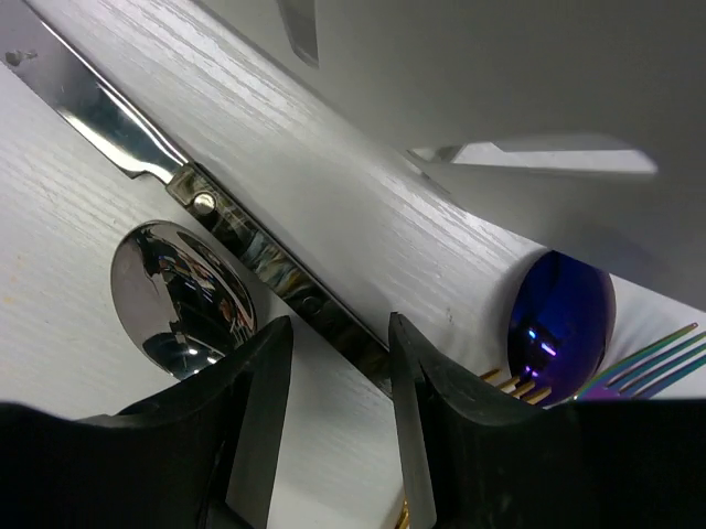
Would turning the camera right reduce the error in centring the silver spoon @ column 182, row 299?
no
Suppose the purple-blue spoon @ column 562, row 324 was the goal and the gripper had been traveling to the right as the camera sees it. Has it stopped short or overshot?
stopped short
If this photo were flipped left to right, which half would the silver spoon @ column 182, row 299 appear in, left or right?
right
